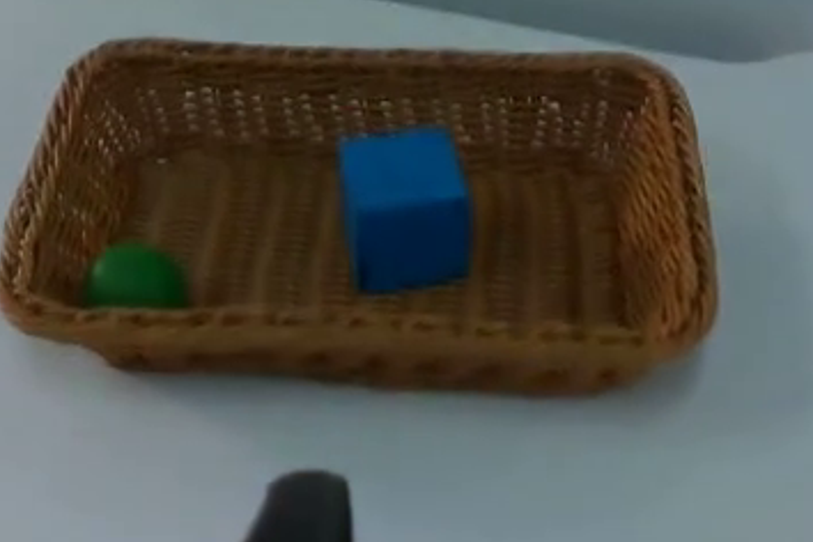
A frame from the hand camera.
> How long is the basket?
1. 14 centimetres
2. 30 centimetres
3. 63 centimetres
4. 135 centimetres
2.
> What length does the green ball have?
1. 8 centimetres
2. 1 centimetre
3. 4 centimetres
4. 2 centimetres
3.
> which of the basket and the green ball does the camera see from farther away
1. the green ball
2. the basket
2.
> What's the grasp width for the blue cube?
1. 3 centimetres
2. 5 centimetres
2.
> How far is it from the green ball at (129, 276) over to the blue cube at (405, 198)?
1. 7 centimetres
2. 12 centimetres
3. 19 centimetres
2.
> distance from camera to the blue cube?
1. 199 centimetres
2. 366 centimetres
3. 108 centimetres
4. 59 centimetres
4.
